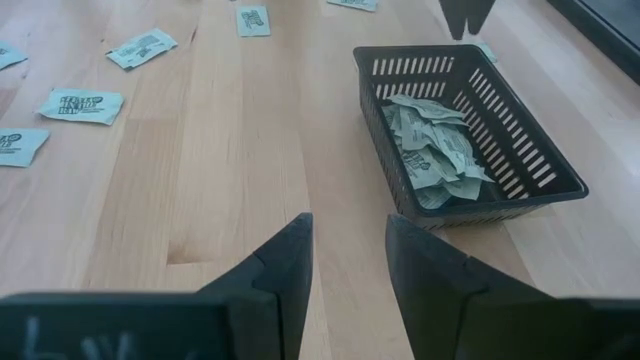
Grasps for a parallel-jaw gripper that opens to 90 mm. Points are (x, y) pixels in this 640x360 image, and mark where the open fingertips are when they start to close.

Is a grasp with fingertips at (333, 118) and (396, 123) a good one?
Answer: Yes

